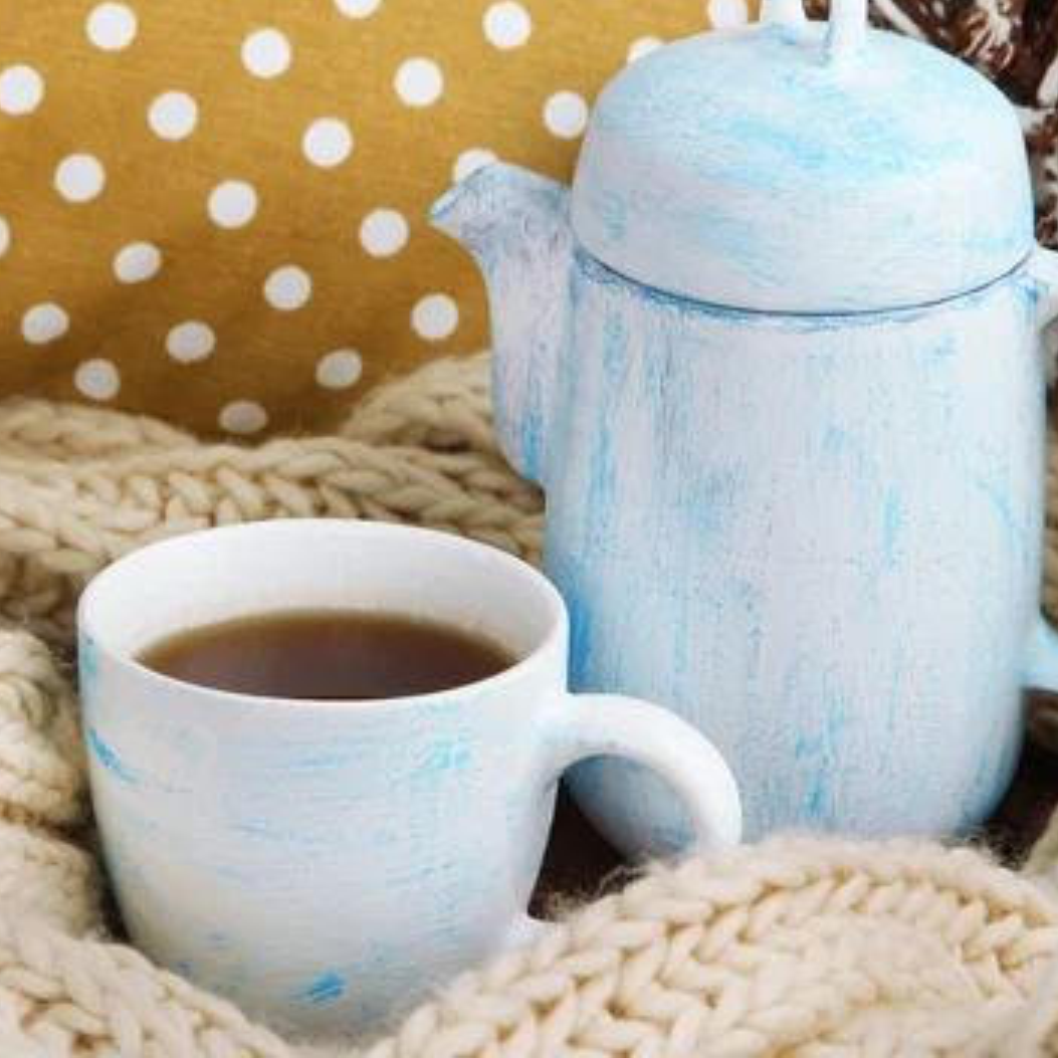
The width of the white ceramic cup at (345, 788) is 12.0 centimeters.
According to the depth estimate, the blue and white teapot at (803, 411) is 66.2 centimeters from the camera.
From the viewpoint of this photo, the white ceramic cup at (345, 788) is 63.7 centimeters away.
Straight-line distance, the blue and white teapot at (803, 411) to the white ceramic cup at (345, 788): 11.4 centimeters.
